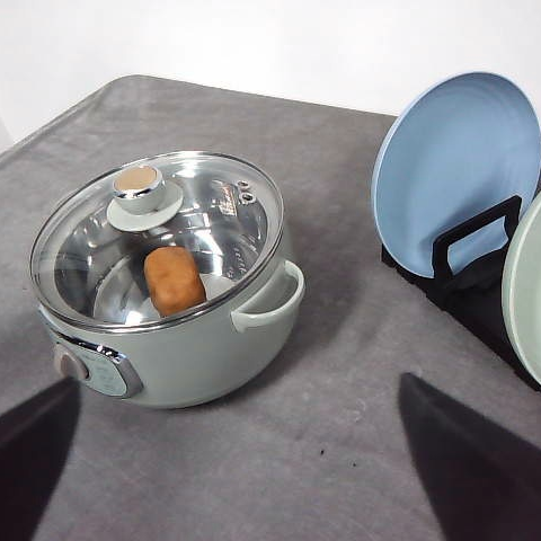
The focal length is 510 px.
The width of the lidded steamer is 0.23 m.
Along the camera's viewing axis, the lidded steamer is 0.42 m out.
